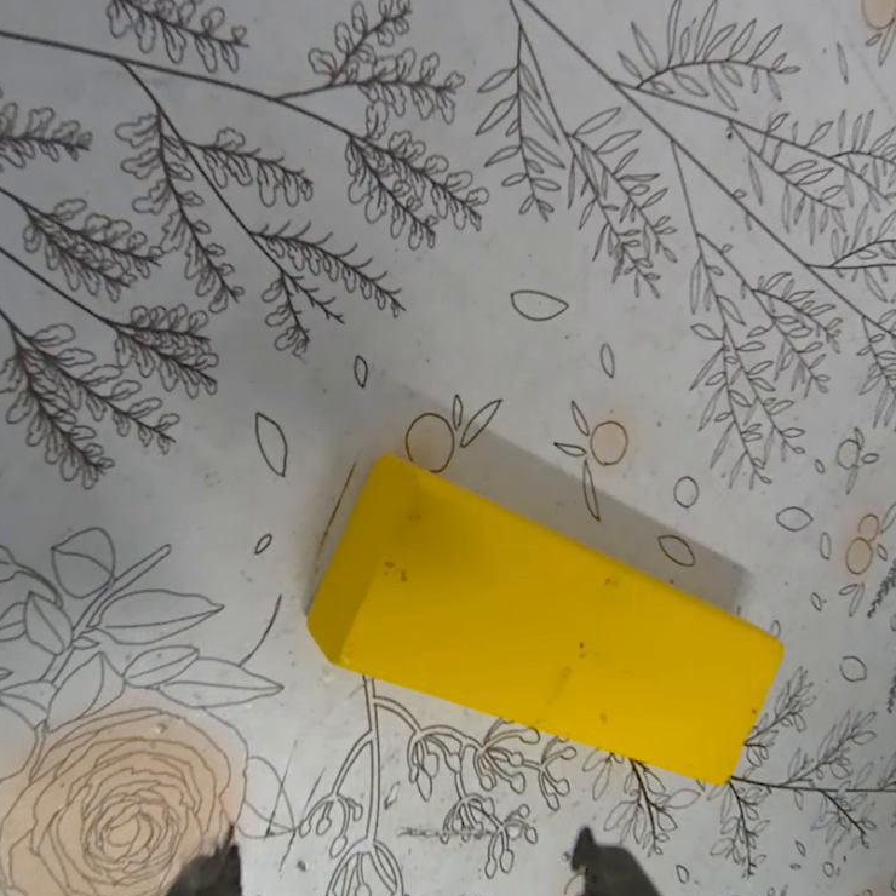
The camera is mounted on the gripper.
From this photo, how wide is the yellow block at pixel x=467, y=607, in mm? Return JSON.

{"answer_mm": 29}

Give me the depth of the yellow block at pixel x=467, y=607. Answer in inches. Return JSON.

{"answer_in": 5.0}

